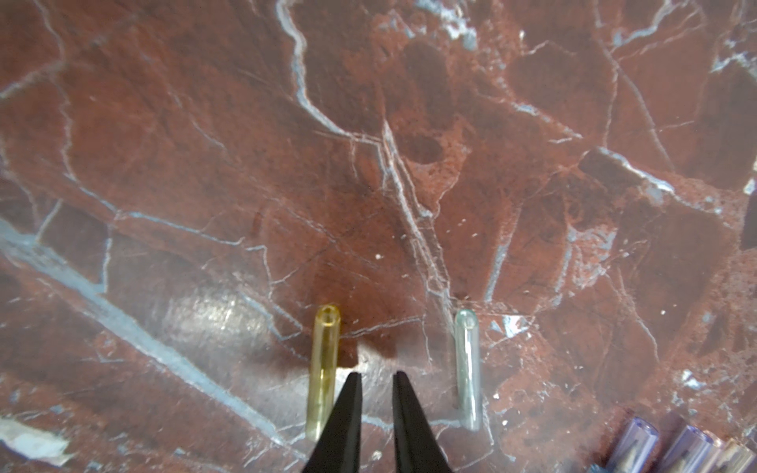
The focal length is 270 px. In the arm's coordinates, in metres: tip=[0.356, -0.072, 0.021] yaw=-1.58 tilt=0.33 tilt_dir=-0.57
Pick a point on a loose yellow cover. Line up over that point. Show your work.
Loose yellow cover: pixel (325, 368)
Where the gripper would land: (372, 366)
Gap right in the picture: about -0.018 m
Gap up in the picture: about 0.005 m
Picture right, in the arm's axes = (cos(yaw), sin(yaw)) = (cos(-1.58), sin(-1.58)) = (-0.009, -1.000)
Picture up, in the arm's axes = (-sin(yaw), cos(yaw)) = (1.000, -0.009)
Move = gap right * picture right + gap up * picture up = -0.018 * (-0.009, -1.000) + 0.005 * (1.000, -0.009) = (0.005, 0.018) m
Target = tip + move = (0.356, -0.072) + (0.005, 0.018) = (0.361, -0.054) m
Distance to move = sqrt(0.005^2 + 0.018^2) = 0.019 m
Lined up already (within 0.02 m)? 0.019 < 0.02, so yes
